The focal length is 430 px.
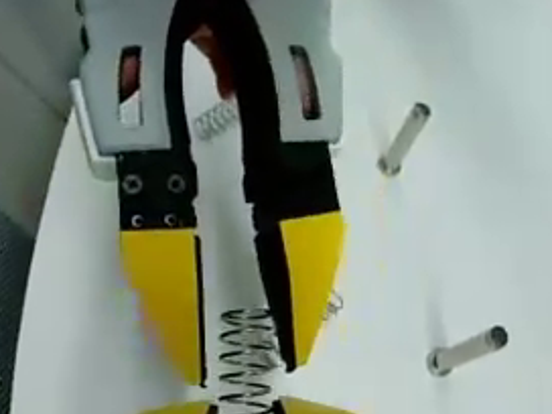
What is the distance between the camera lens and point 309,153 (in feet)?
0.430

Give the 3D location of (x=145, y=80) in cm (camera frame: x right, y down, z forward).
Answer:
(-3.7, -3.7, 11.6)

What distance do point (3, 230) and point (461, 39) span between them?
0.439 m

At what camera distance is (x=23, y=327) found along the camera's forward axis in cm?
19.1

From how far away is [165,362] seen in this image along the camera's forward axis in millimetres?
197

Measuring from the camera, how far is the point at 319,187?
131 mm

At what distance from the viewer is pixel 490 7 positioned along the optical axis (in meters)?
0.458

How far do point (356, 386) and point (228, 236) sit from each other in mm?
108

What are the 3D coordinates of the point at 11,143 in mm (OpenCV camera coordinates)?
(-166, -42, 233)

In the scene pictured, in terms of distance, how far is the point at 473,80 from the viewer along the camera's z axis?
1.177 feet

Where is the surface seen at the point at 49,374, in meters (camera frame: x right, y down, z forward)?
(-0.112, 0.084, 0.182)

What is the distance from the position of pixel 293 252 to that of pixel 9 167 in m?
0.202

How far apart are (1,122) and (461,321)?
12.08 inches

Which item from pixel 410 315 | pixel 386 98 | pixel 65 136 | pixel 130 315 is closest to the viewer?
pixel 130 315

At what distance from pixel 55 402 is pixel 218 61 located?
0.178m

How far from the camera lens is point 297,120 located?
13.0 cm

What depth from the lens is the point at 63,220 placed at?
0.744ft

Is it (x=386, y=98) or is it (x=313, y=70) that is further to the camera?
(x=386, y=98)

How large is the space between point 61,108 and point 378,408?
0.286 metres

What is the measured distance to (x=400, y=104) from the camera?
32.0cm

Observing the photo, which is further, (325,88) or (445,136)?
(445,136)

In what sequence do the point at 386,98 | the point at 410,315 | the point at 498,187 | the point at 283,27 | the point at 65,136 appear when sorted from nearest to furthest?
the point at 283,27 → the point at 410,315 → the point at 65,136 → the point at 498,187 → the point at 386,98
